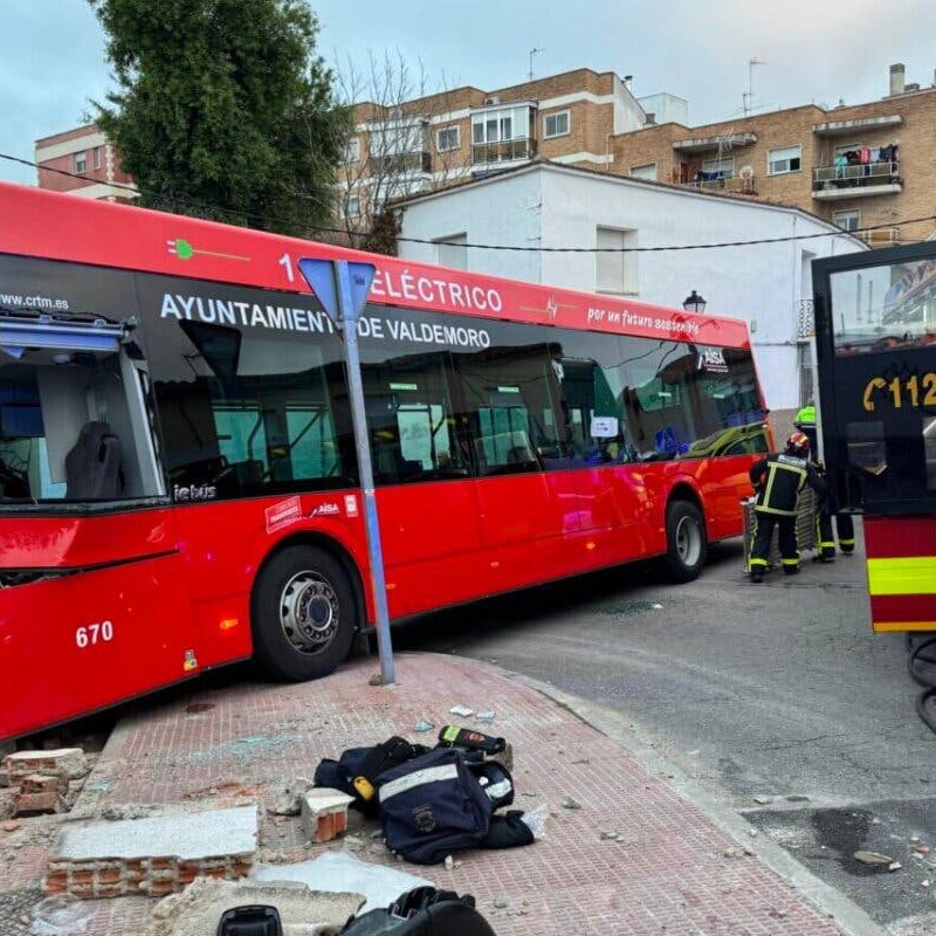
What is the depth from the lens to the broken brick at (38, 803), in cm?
413.7
